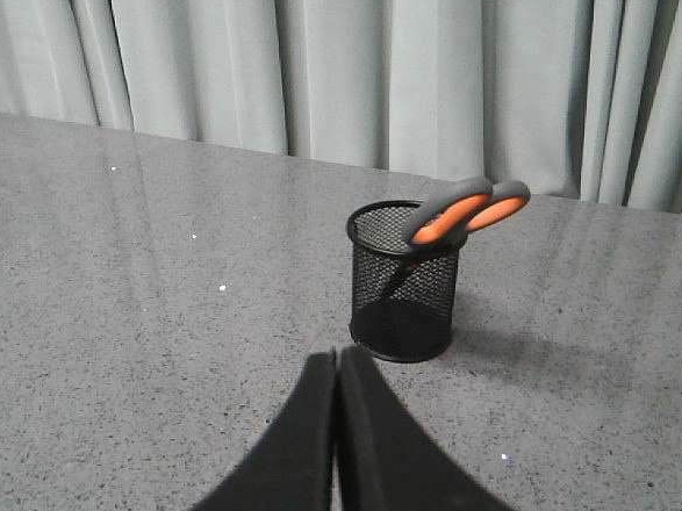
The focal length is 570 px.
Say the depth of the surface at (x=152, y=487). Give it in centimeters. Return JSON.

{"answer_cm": 33.7}

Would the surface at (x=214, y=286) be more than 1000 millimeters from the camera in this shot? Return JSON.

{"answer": false}

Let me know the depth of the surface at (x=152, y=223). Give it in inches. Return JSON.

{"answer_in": 25.0}

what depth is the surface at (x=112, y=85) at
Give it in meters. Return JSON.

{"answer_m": 0.878}

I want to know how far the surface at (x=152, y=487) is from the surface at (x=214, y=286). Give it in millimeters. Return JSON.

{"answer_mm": 215}

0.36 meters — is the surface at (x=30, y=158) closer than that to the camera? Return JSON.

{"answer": false}

